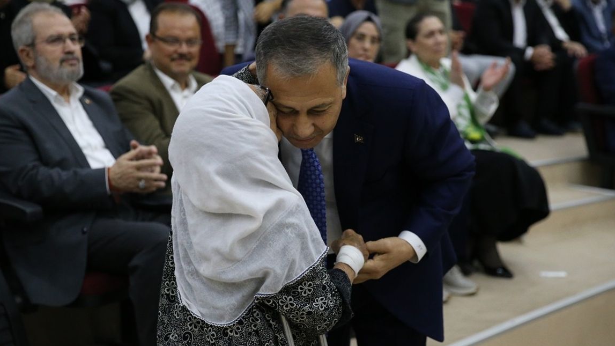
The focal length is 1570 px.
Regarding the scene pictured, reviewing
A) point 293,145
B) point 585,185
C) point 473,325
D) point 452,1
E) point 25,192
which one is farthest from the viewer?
point 452,1

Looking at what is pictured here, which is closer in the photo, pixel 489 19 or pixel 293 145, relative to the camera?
pixel 293 145

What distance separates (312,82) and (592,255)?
5.37 meters

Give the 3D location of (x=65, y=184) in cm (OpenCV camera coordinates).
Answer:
(-78, 4, 501)

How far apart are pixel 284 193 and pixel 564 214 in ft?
20.7

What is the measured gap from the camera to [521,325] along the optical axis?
5.73m

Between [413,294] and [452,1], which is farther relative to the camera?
[452,1]

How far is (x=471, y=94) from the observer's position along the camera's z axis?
7558 millimetres

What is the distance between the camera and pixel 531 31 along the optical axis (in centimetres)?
1158

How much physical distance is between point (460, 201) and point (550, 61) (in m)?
7.89

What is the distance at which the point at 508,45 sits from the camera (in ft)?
36.2

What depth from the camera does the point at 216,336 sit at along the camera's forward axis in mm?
2645

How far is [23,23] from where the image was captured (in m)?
5.66

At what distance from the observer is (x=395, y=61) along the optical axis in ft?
31.3

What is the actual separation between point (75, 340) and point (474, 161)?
2.80 m

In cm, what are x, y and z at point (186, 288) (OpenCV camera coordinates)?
(-21, 20, 268)

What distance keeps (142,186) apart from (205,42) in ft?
10.7

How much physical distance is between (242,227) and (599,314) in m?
4.14

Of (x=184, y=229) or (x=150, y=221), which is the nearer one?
(x=184, y=229)

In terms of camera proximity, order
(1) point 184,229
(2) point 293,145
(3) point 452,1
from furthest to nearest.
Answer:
1. (3) point 452,1
2. (2) point 293,145
3. (1) point 184,229

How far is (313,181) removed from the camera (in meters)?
3.23

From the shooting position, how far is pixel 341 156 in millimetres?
3326

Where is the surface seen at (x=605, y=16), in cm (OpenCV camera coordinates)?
(253, -132, 1331)
